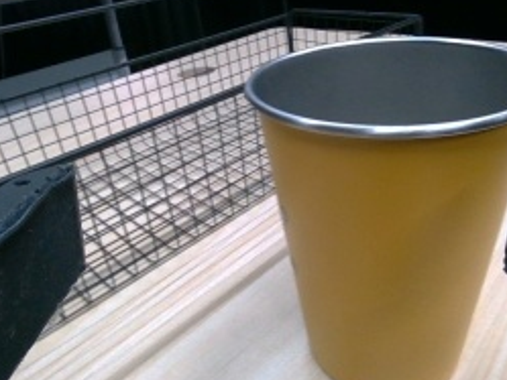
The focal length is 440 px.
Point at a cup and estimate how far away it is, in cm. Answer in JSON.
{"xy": [391, 212], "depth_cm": 10.7}
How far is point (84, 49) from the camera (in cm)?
214.9
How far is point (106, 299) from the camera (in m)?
0.220
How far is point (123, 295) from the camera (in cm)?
22.1
